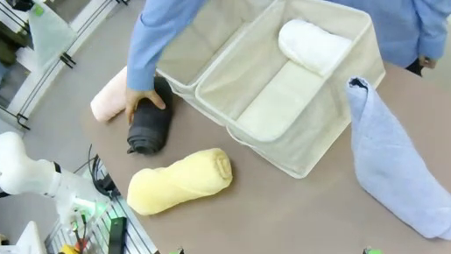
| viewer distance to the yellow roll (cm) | 58.6 |
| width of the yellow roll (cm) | 8.0 |
